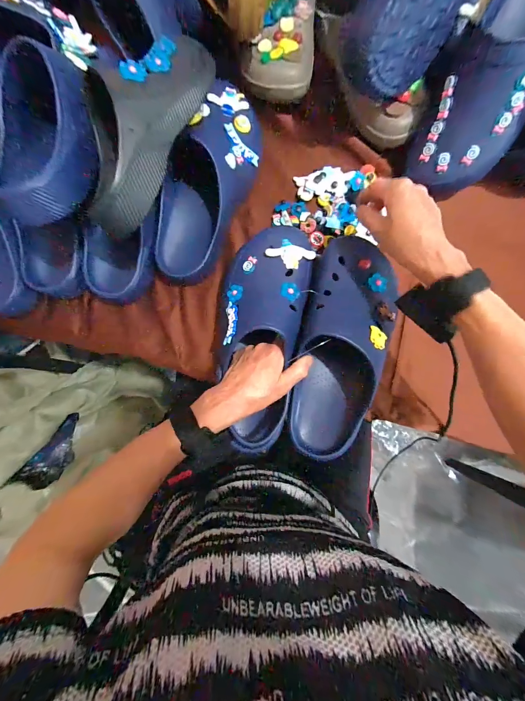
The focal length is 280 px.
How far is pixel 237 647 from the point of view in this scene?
6.92 inches

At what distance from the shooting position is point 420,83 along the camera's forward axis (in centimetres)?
40.3

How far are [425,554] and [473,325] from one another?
3.566 ft

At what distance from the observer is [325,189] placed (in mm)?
449

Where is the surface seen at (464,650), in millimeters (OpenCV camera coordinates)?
(123, 182, 171)

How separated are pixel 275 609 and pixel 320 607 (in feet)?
0.107

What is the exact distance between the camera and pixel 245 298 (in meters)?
0.373

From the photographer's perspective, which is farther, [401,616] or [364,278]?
[364,278]

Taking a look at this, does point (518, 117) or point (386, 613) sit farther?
point (518, 117)

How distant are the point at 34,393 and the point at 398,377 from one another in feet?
3.549

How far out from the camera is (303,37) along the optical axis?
16.62 inches

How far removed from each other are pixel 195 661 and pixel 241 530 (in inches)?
4.42

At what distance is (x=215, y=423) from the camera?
31.1 cm

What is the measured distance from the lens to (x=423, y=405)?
16.10 inches

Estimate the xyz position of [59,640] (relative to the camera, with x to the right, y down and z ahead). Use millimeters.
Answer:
(-139, 198, 192)

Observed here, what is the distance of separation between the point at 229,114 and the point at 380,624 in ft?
1.934

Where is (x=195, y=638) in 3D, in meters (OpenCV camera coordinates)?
(-0.042, 0.180, 0.176)

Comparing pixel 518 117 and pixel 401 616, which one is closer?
pixel 401 616

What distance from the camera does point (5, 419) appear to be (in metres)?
0.916

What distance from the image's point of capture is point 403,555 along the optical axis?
967 mm

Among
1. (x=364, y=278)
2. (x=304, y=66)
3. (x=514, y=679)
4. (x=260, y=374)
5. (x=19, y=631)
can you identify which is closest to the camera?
(x=514, y=679)

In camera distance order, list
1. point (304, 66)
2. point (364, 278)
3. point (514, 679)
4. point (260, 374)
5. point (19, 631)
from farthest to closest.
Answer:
point (304, 66), point (364, 278), point (260, 374), point (19, 631), point (514, 679)

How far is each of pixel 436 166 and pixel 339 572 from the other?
506mm
